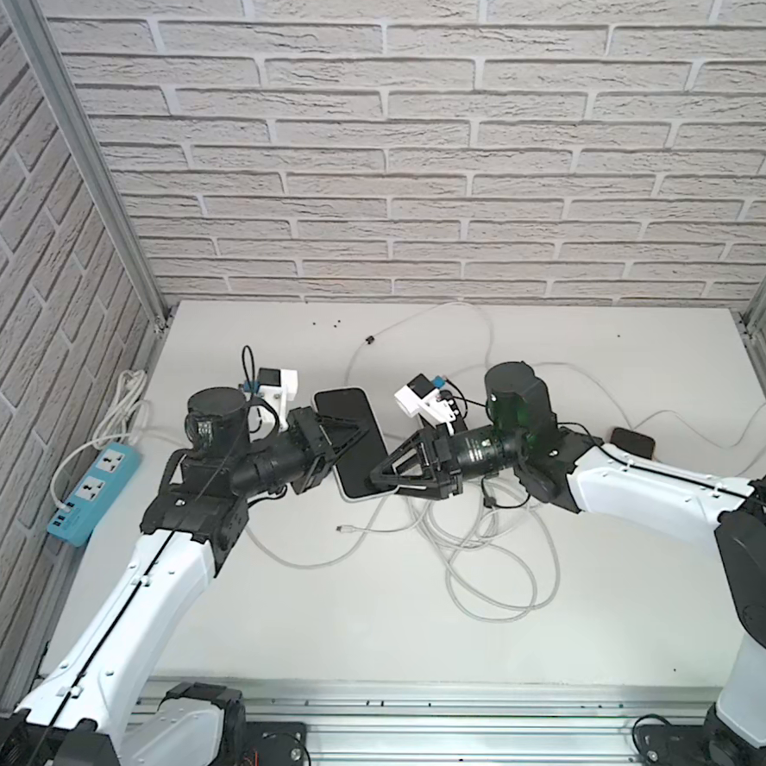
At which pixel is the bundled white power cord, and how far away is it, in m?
(122, 420), 1.087 m
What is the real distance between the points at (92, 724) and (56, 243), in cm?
74.1
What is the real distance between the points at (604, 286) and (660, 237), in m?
0.14
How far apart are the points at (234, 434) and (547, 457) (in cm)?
33.1
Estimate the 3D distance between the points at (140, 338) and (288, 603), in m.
0.62
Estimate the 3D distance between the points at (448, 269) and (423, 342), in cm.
14.6
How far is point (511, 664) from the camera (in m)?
0.85
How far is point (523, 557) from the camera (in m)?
0.92
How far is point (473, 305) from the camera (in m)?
1.23
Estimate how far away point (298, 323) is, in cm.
123.2
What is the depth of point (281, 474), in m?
0.68
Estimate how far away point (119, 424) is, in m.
1.08
